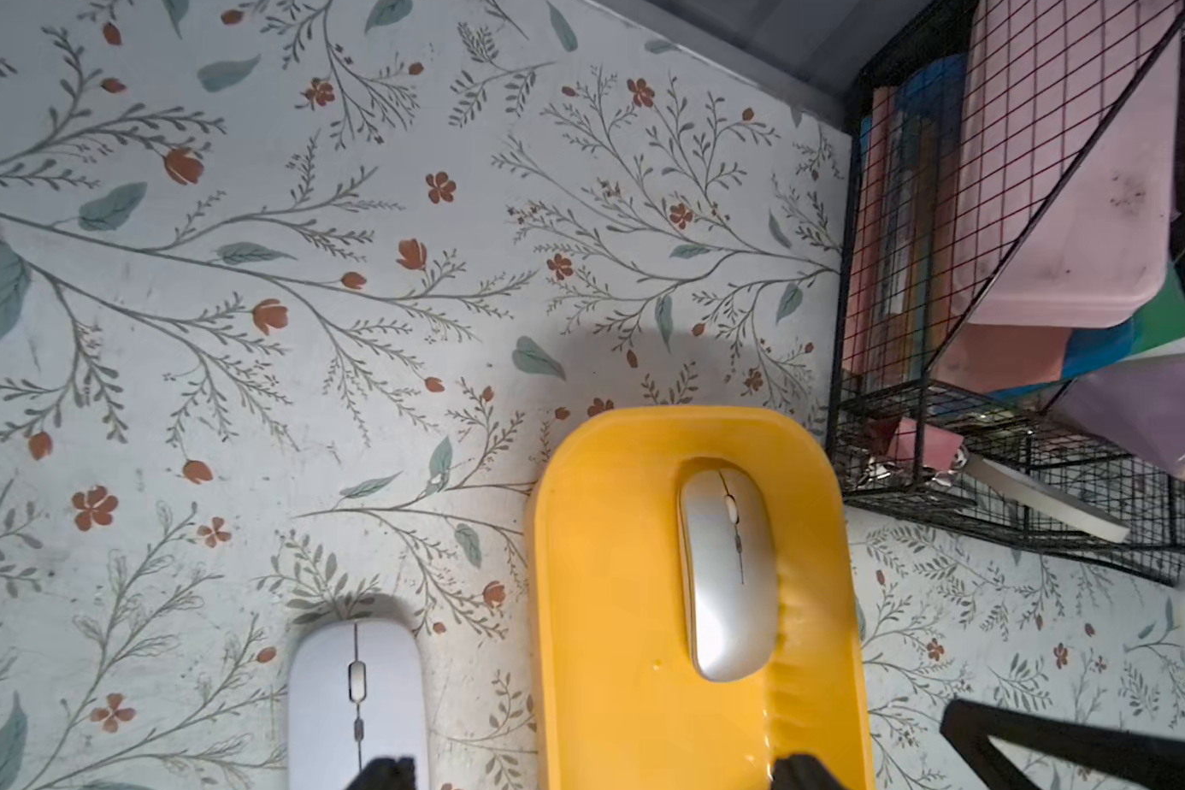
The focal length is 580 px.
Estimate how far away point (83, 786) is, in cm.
23.0
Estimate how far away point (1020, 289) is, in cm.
29.2
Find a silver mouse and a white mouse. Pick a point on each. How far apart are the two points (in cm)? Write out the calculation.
Silver mouse: pixel (730, 575), depth ≈ 29.7 cm
White mouse: pixel (354, 671), depth ≈ 24.6 cm
Gap in the image plane ≈ 17.6 cm
Depth gap = 29.7 - 24.6 = 5.1 cm
Distance = √(gap in the image plane² + depth gap²) = √(17.6² + 5.1²) = 18.3 cm
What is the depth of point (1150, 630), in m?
0.448
